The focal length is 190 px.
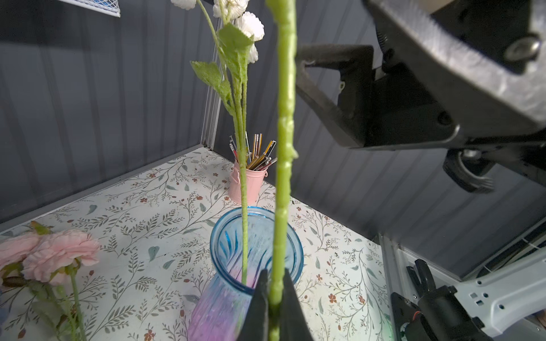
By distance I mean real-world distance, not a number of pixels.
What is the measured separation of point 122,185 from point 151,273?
24.5cm

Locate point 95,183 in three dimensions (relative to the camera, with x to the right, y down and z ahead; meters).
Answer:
(-0.441, 0.030, 0.474)

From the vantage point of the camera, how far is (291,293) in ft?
0.248

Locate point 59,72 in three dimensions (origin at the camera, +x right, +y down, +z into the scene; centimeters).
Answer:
(-37.1, -16.0, 33.2)

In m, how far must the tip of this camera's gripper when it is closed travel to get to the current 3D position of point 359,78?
0.133

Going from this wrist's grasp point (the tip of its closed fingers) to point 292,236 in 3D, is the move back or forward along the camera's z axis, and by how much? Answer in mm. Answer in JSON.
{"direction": "forward", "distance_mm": 132}

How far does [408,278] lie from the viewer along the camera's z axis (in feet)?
1.787

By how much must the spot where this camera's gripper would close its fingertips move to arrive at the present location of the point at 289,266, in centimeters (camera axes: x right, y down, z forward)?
(1.9, 4.6, 11.2)

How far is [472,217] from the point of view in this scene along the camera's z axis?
546mm

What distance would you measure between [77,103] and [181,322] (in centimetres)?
42.6

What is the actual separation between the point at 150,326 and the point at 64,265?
146 millimetres

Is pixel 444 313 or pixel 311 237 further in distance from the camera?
pixel 311 237

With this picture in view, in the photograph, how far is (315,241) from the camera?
53.6cm

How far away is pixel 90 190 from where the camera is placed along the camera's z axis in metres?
0.442

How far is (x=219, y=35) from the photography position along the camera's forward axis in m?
0.176

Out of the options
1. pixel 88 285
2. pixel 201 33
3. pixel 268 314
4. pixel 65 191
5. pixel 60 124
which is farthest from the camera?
pixel 201 33

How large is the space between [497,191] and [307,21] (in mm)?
663

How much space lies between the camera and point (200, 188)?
1.823 ft

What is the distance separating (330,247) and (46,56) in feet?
2.258

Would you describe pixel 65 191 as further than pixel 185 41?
No

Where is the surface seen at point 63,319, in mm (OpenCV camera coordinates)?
(-280, 185, 254)

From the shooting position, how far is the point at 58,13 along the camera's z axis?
0.301 metres

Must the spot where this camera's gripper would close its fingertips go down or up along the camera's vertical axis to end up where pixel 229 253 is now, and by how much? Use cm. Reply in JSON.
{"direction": "down", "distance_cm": 3.6}

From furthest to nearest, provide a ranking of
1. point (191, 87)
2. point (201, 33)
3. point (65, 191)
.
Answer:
point (191, 87)
point (201, 33)
point (65, 191)

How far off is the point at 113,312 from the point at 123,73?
1.418ft

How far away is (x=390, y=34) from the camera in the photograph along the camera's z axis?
0.064 meters

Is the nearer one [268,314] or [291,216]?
[268,314]
